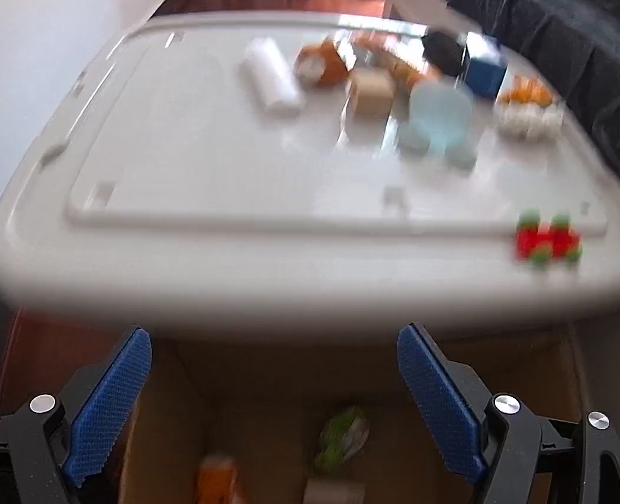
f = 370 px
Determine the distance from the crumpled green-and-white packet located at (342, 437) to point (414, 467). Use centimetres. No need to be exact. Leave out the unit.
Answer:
12
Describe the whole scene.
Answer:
A wide, pale plastic surface with rounded corners holds a group of small items, mostly toward its far side, including a white cylinder, a tan block, a pale blue object and a dark blue box. A small red and green object sits by itself near the right edge. Below the near edge is an open cardboard box with a few items inside, and two gripper fingers come in from the bottom corners.
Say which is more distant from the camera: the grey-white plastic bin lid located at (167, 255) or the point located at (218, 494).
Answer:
point located at (218, 494)
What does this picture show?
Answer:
A robot gripper is in front of a pale plastic surface scattered with small objects, with an open cardboard box holding a few more items below it.
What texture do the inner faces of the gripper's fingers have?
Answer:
Fine ridges
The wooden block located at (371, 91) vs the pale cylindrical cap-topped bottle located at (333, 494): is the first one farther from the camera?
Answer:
no
